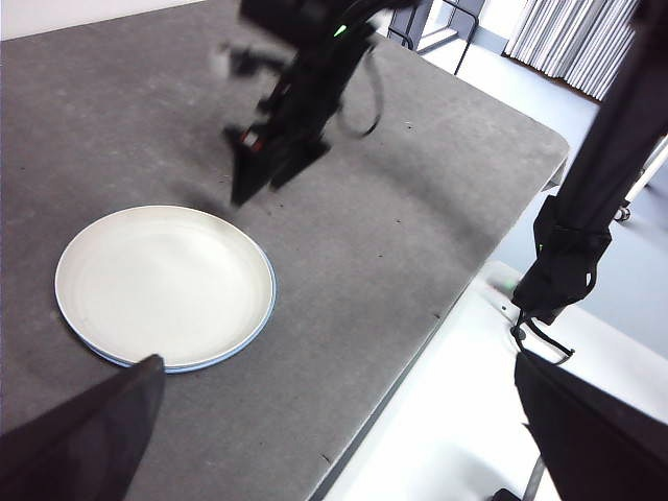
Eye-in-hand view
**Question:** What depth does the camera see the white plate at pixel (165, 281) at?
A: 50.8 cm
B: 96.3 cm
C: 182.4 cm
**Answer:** A

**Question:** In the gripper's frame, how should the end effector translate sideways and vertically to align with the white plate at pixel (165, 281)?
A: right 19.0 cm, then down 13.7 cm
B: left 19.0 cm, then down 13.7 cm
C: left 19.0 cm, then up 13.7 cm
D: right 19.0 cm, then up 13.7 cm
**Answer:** B

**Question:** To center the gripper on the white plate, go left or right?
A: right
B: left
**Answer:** B

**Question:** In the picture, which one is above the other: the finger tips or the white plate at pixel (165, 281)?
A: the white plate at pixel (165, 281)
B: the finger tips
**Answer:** A

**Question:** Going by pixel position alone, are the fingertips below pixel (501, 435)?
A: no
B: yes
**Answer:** A

